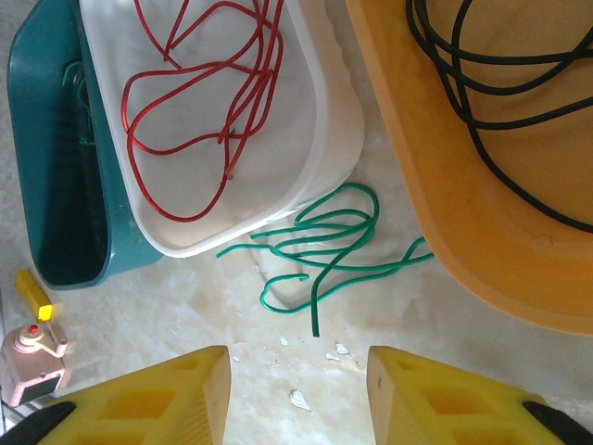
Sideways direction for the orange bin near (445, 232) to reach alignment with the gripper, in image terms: left.
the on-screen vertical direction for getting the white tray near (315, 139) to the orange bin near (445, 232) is down
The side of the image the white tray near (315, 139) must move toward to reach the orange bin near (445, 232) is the right.
